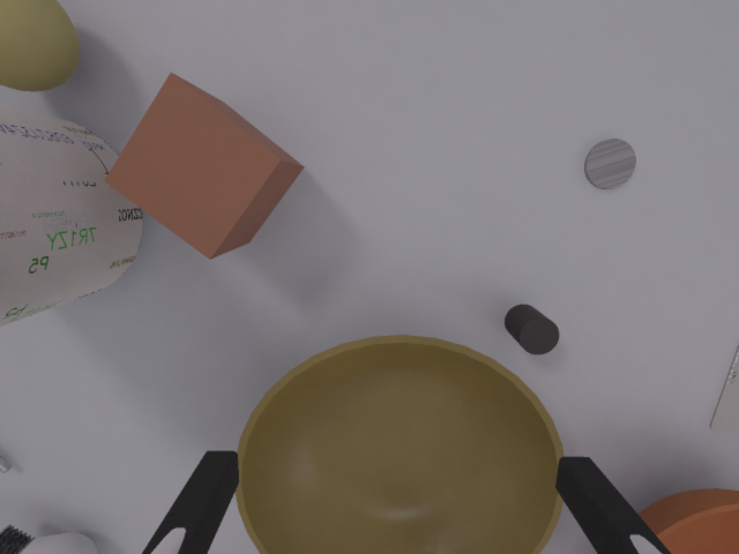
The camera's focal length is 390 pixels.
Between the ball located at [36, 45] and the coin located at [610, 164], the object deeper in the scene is the coin.
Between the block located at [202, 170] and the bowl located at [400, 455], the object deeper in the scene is the bowl.
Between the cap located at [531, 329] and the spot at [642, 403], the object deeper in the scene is the spot at [642, 403].
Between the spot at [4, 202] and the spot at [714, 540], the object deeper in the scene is the spot at [714, 540].
